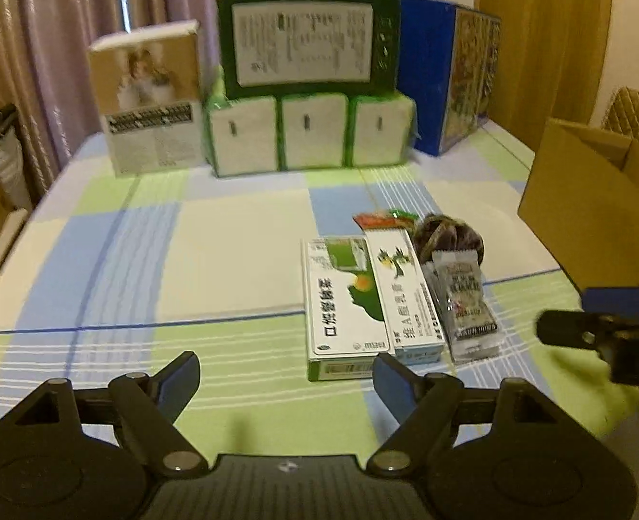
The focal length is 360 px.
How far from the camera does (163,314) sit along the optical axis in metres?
0.266

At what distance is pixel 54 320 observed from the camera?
0.813 ft

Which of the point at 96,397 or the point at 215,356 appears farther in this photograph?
the point at 215,356

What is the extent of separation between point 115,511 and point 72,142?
1.593m

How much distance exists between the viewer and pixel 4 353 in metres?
0.214

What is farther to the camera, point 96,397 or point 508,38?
point 508,38

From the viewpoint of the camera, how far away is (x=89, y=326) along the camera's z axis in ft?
0.818

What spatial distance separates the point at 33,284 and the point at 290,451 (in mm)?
296

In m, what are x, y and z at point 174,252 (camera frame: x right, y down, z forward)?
(-0.136, -0.008, 0.320)

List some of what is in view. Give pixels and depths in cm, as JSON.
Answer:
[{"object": "red-and-green wrapper", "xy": [385, 219], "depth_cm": 32.3}, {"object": "green-and-white box", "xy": [344, 310], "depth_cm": 24.2}, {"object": "slimmer white box", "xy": [407, 298], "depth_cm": 25.8}, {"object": "checked tablecloth", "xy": [129, 264], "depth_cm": 30.5}]

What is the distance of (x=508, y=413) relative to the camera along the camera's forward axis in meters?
0.071

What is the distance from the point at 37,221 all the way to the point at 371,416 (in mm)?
438

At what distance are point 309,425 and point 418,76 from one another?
17.62 inches

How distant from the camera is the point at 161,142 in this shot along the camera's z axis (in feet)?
1.325

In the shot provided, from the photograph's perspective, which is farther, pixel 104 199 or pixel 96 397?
pixel 104 199

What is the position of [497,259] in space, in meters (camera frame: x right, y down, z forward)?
(0.183, -0.002, 0.337)

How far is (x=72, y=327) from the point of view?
24.6cm

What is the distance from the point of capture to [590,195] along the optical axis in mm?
272
